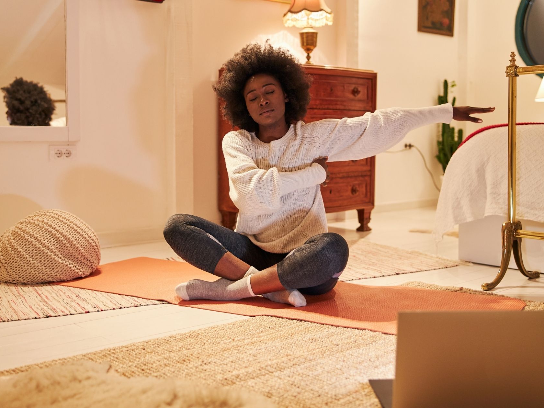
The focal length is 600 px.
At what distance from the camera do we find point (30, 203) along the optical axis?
10.8 ft

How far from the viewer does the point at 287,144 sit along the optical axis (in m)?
2.30

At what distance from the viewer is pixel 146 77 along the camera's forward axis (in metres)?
3.70

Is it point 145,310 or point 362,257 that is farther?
point 362,257

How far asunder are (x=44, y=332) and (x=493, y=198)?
2097 mm

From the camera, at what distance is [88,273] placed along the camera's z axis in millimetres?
2720

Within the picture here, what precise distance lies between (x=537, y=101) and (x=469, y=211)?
2875 mm

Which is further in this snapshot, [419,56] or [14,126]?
[419,56]

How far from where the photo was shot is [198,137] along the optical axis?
3983mm

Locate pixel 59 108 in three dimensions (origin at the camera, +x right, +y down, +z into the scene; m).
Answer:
(-1.20, -0.54, 3.34)

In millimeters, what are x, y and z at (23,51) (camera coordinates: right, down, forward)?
(-1333, -815, 3162)

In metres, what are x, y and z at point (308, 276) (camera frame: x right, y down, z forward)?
(0.12, 0.25, 2.05)

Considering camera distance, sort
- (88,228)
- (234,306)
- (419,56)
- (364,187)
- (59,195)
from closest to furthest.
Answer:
(234,306) < (88,228) < (59,195) < (364,187) < (419,56)

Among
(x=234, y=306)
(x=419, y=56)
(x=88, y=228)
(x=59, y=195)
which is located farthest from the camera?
(x=419, y=56)

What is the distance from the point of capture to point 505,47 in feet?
19.1

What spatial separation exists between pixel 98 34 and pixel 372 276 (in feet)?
6.90

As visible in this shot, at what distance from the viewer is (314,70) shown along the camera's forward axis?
3.89m

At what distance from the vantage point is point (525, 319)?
3.69 ft

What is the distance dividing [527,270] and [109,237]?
231cm

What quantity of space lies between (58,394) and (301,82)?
159 cm

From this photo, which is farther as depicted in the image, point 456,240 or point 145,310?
point 456,240

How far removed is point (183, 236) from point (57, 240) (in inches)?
28.8

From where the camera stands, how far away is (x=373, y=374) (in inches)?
60.2
